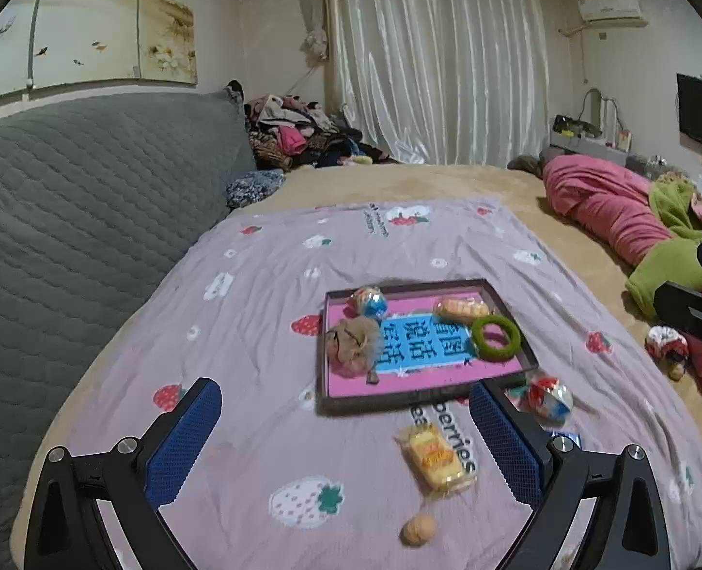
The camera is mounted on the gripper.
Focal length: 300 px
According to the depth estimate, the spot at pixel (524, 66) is 1.983 m from the camera.
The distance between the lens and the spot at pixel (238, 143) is 1.365 m.
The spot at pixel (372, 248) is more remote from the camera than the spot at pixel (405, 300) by 0.164 m.
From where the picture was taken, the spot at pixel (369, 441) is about 0.323 m away.
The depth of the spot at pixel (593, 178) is 0.689 m.
